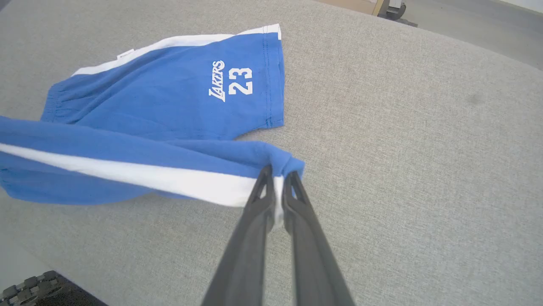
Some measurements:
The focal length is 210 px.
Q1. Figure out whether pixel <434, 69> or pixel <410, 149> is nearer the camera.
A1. pixel <410, 149>

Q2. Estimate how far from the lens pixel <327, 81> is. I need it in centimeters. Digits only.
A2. 26.7

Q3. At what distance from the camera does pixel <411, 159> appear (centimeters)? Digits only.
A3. 23.2

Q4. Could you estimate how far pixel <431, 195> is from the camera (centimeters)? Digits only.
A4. 22.0

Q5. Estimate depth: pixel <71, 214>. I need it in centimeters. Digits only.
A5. 24.3

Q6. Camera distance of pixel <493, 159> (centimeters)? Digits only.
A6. 23.2

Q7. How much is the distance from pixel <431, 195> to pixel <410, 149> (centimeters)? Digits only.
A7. 5.3

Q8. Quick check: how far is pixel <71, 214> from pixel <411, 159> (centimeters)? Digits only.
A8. 40.2

